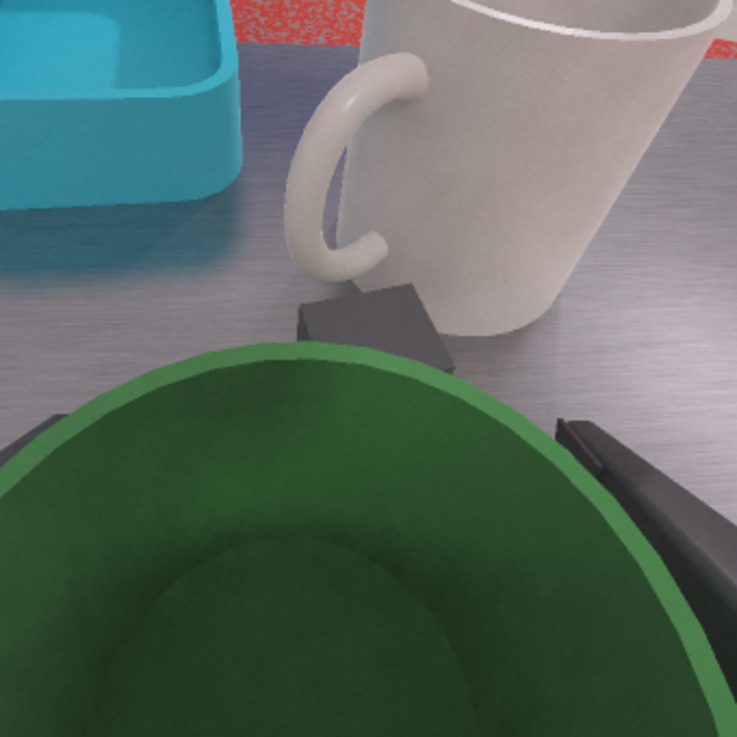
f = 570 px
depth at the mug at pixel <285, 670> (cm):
13.3
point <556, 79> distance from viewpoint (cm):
11.8
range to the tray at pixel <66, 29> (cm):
26.5
